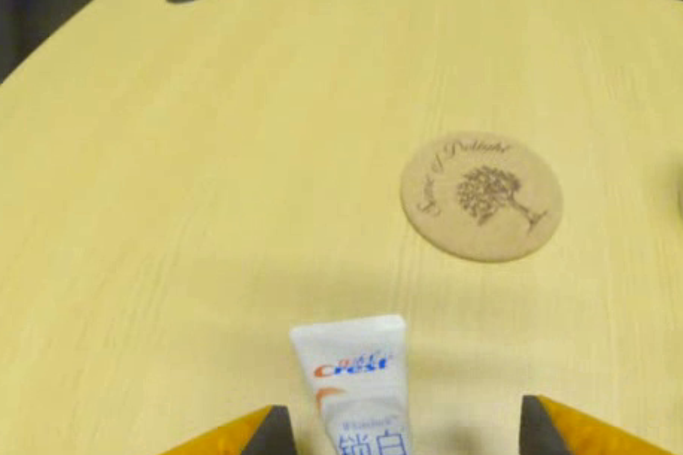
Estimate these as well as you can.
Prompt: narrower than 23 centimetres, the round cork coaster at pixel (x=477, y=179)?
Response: Yes.

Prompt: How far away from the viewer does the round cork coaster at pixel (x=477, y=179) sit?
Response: Around 11.1 inches.

